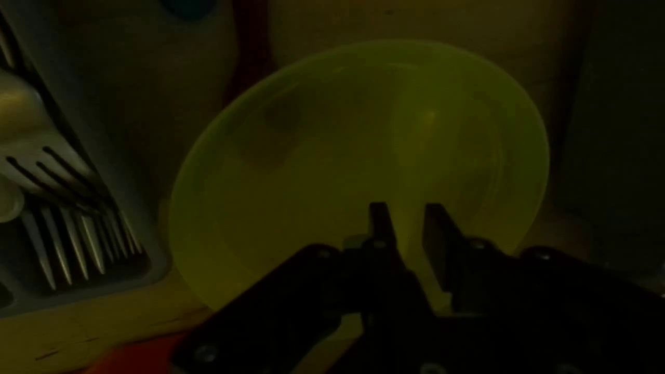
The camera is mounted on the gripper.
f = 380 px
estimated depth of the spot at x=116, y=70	15 centimeters
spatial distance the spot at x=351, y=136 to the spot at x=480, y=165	7 centimeters
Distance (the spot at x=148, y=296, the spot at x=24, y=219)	10 centimeters
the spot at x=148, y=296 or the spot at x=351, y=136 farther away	The spot at x=148, y=296
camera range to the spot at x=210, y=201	17 centimeters
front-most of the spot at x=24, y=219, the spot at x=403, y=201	The spot at x=24, y=219
